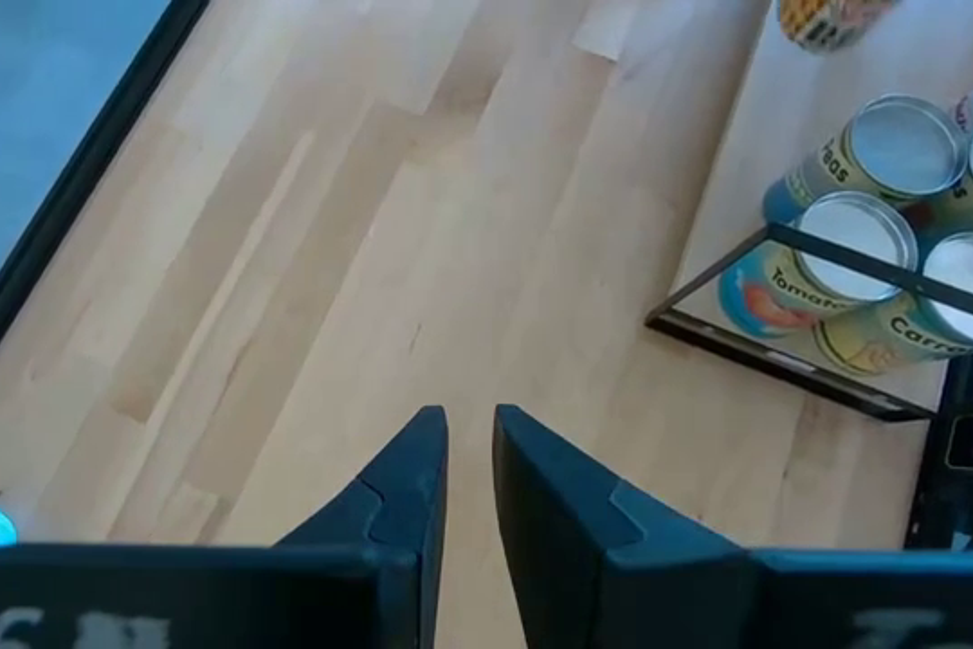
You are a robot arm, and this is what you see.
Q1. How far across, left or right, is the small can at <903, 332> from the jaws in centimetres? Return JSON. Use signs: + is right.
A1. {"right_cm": 28.6}

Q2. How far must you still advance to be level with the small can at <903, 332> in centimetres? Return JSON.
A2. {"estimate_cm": 23.1}

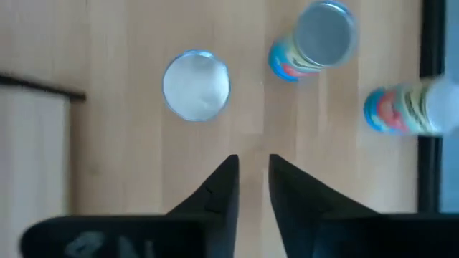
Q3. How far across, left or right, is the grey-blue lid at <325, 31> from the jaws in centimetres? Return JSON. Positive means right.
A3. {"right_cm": 8.7}

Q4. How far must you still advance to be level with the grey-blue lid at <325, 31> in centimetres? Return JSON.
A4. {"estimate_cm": 16.0}

